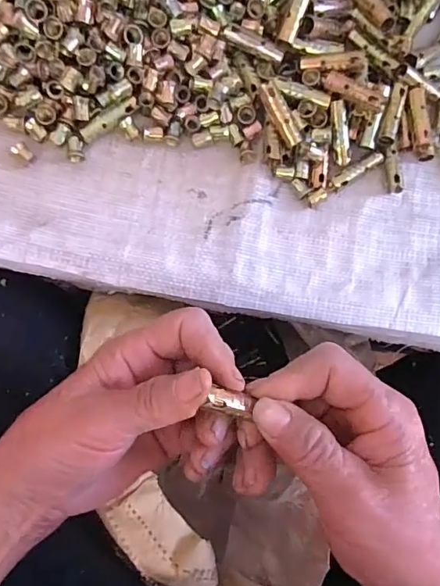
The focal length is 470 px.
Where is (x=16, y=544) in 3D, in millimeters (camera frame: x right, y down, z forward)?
(-102, 127, 235)

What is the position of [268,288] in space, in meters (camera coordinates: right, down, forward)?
(0.032, -0.003, 0.300)

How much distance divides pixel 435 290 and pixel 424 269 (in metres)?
0.02

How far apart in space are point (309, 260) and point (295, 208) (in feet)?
0.12

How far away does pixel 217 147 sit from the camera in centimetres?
31.3

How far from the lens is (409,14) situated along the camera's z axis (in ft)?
1.05

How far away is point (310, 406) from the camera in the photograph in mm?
206

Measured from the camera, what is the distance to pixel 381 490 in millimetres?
188

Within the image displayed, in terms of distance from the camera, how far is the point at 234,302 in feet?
0.97

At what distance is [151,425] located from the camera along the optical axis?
0.20 meters

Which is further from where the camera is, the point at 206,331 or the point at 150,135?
the point at 150,135

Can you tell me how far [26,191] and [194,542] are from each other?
0.28 m

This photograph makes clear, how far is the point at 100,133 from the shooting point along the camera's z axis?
300 mm

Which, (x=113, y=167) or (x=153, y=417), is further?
(x=113, y=167)

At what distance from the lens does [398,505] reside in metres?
0.19

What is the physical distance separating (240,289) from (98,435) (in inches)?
5.07

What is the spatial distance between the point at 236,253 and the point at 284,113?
0.299 feet

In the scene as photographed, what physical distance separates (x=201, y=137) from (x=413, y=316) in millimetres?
182

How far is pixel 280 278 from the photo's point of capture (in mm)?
303

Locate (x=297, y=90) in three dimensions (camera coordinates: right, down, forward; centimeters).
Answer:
(5.0, -12.8, 30.0)
